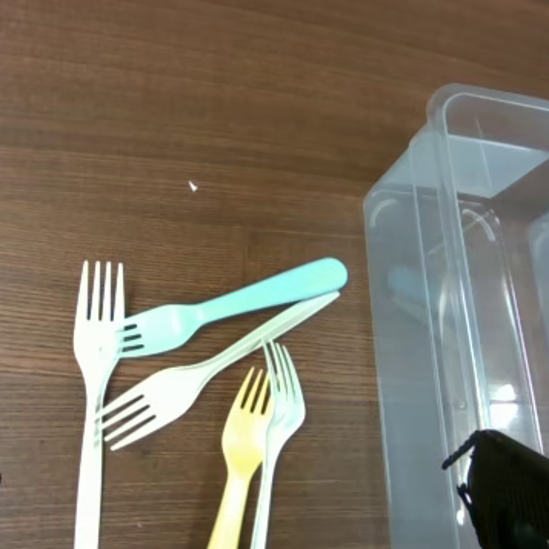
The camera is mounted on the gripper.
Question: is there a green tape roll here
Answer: no

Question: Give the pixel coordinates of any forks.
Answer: 205,369

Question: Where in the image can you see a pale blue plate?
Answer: pale blue plate not visible

